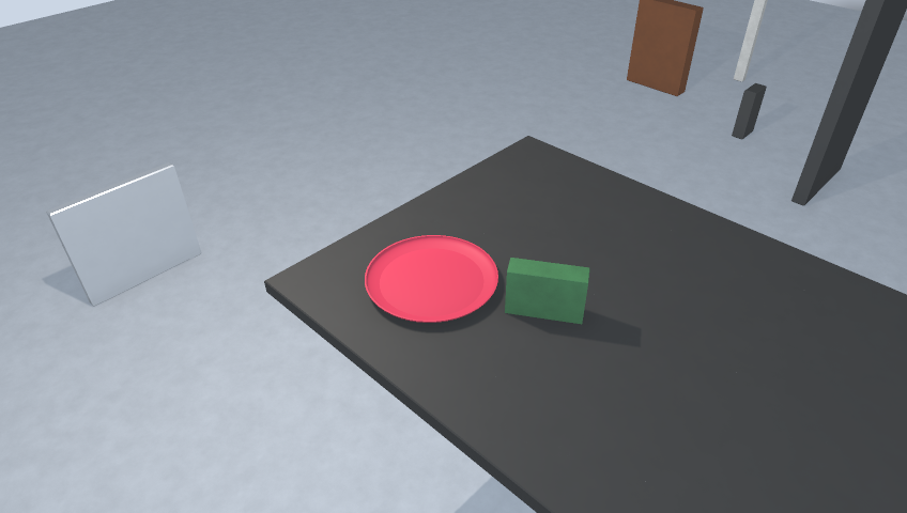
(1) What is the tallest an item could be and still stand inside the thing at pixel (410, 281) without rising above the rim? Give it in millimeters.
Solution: approx. 13 millimeters
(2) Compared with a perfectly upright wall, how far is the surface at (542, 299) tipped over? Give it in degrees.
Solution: approx. 0 degrees
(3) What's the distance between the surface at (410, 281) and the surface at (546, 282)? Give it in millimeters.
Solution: approx. 256 millimeters
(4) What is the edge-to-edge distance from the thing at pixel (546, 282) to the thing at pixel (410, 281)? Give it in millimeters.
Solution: approx. 23 millimeters
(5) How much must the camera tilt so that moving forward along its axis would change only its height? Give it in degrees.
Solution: approx. 51 degrees
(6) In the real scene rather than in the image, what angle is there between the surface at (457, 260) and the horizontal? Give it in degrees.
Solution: approx. 0 degrees
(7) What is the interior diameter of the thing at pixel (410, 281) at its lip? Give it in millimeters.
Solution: approx. 231 millimeters
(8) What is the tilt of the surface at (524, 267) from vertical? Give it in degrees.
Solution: approx. 90 degrees
